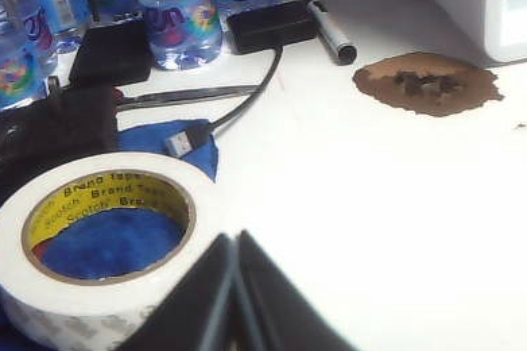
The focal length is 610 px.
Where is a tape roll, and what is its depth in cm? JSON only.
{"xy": [72, 315], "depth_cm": 25.3}
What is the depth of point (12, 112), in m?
0.409
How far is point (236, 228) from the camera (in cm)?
34.9
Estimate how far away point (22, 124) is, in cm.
39.1
